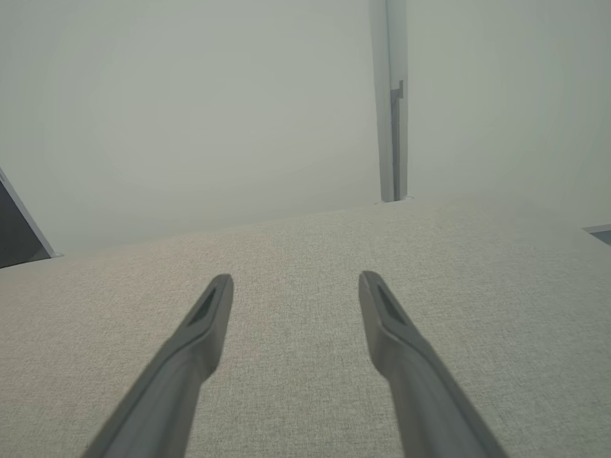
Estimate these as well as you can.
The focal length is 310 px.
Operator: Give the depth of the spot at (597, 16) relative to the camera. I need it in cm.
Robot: roughly 63.9 centimetres
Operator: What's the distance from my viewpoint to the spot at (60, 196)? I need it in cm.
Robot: roughly 81.5 centimetres
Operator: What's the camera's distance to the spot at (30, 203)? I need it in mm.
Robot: roughly 827 millimetres
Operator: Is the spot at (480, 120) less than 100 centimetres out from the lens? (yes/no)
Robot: yes
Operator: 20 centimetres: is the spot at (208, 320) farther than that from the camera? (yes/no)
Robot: no
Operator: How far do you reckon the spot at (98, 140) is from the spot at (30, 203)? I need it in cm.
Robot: roughly 31.3 centimetres
